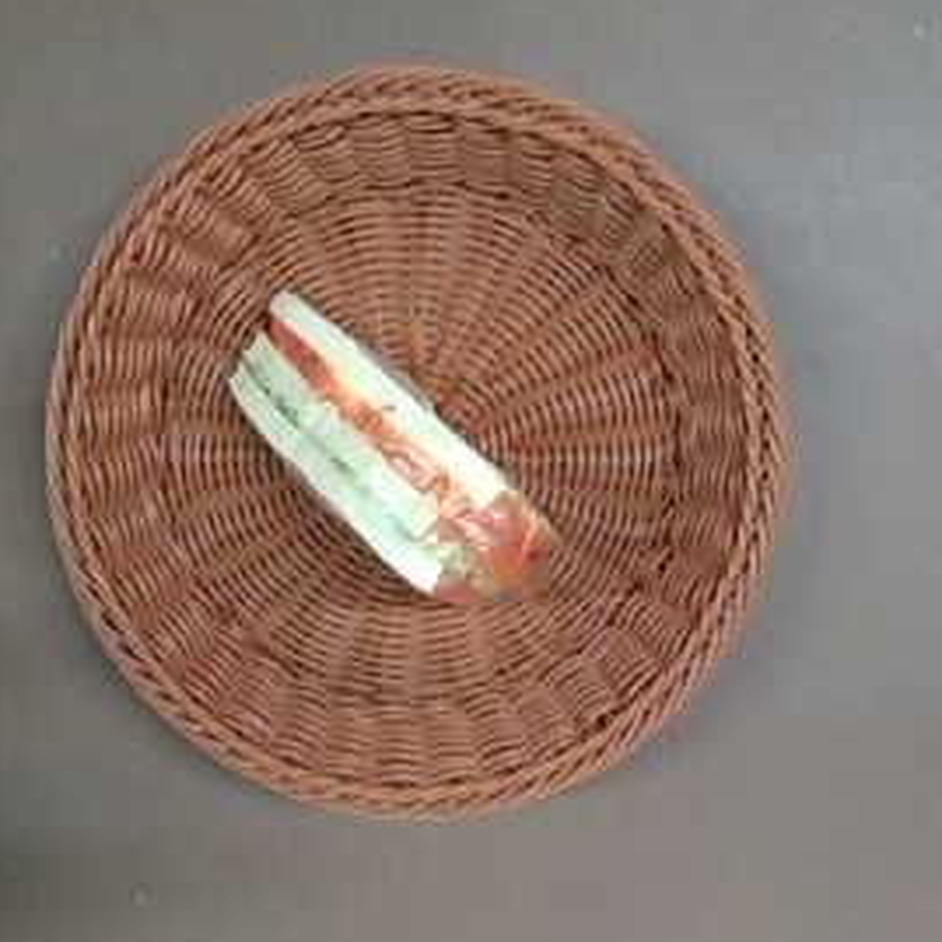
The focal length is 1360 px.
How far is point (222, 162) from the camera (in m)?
0.509
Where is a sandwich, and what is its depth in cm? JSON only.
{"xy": [397, 449], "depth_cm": 48.6}
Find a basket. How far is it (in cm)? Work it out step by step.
Pixel: (632, 646)
Edge pixels: (413, 68), (413, 817)
Span in pixels = 817 − 68 = 749 px
Actual span ≈ 29.3 cm
Distance = focal length × actual span / span in pixels = 1360 × 29.3 / 749 = 53.2 cm
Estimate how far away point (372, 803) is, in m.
0.570
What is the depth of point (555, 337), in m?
0.566
